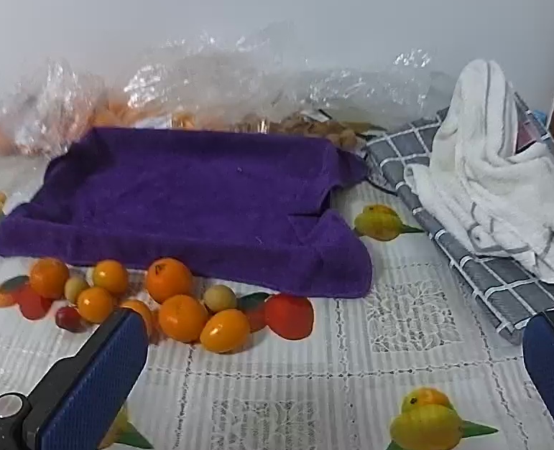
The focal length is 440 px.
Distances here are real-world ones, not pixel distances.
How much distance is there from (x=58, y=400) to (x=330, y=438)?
0.252 metres

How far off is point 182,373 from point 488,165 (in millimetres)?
336

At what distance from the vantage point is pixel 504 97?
1.331 feet

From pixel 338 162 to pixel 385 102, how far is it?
0.102m

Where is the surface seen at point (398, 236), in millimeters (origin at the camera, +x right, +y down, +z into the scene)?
(127, 13, 452)

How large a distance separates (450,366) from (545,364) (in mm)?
259

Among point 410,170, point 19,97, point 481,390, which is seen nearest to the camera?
point 481,390

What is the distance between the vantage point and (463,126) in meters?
0.434

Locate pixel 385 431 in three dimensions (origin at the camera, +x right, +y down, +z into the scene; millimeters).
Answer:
(73, 150, 286)

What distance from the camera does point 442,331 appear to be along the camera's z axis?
1.152 ft

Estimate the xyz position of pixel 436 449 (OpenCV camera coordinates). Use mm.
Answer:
(107, 162, 270)

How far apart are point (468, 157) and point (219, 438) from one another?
35.0cm

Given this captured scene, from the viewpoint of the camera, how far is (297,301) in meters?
0.387

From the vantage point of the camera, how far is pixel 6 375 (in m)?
0.314

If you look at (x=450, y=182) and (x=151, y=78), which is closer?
(x=450, y=182)

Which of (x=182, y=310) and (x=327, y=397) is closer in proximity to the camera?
(x=327, y=397)

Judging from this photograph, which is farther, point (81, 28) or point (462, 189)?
point (81, 28)

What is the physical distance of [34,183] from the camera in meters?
0.529

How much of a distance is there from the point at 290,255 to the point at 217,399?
0.140 metres

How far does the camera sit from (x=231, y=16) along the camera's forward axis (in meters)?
0.584

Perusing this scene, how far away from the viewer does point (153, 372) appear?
331 millimetres

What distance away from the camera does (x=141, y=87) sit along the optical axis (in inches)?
22.60

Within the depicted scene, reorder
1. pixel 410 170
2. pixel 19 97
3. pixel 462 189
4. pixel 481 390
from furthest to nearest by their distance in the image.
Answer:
pixel 19 97, pixel 410 170, pixel 462 189, pixel 481 390
